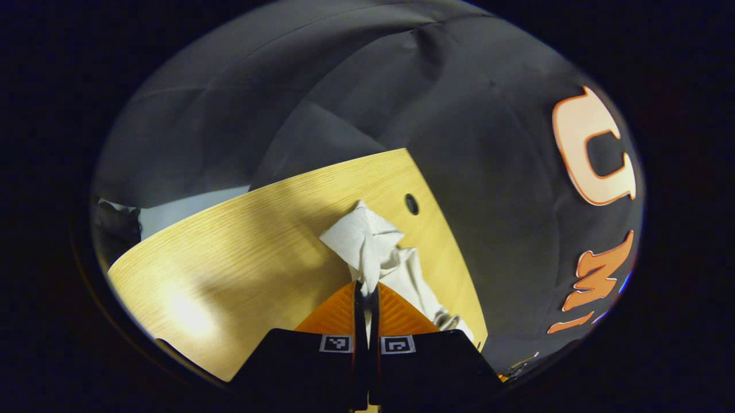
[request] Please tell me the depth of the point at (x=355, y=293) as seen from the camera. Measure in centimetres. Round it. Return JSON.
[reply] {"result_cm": 12}
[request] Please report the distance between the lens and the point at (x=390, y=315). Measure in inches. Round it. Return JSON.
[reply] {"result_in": 4}
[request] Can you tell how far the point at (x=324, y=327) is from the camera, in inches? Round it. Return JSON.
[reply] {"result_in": 3}
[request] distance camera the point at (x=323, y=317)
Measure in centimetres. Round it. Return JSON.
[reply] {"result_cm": 9}
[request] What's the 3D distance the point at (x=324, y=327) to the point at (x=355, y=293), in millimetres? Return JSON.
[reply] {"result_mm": 43}
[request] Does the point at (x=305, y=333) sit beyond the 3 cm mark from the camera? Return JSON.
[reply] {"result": true}
